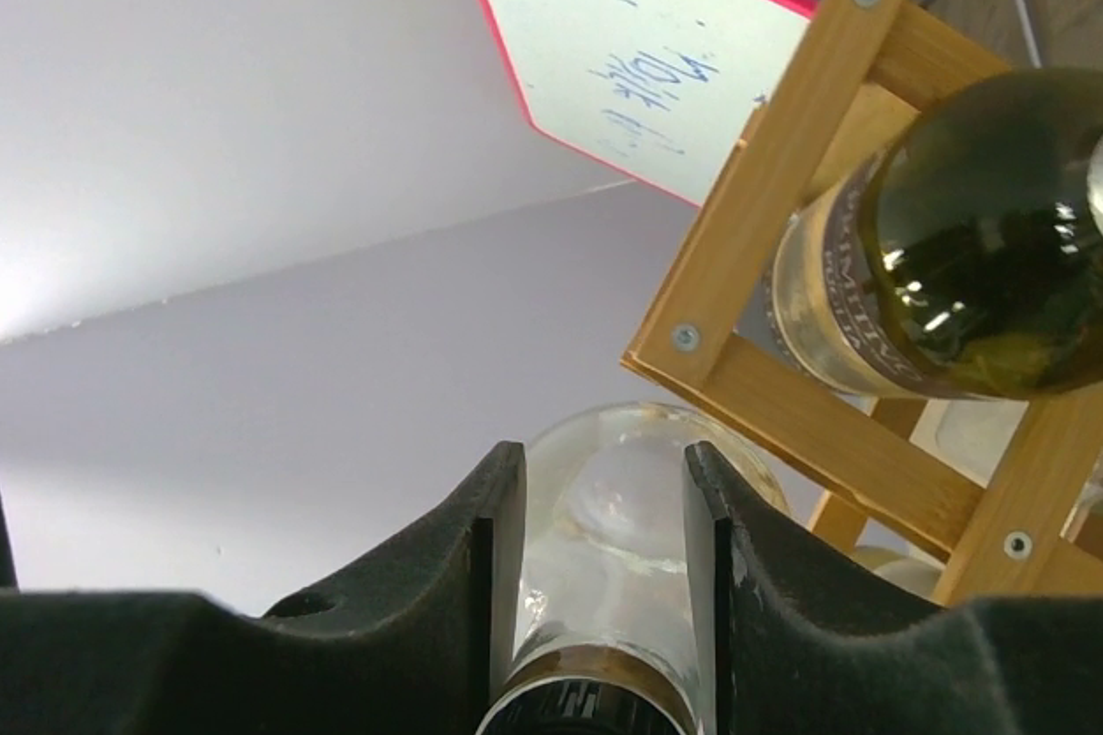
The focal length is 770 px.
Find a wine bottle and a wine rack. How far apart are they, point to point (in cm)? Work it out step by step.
Wine bottle: pixel (991, 272), depth ≈ 15.0 cm
Wine rack: pixel (881, 60), depth ≈ 20.5 cm
Difference in the image plane ≈ 6.5 cm
Depth difference = 20.5 - 15.0 = 5.5 cm
Total distance = √(difference in the image plane² + depth difference²) = √(6.5² + 5.5²) = 8.5 cm
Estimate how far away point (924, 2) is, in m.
0.448
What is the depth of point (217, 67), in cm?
50.7
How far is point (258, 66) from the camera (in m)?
0.515
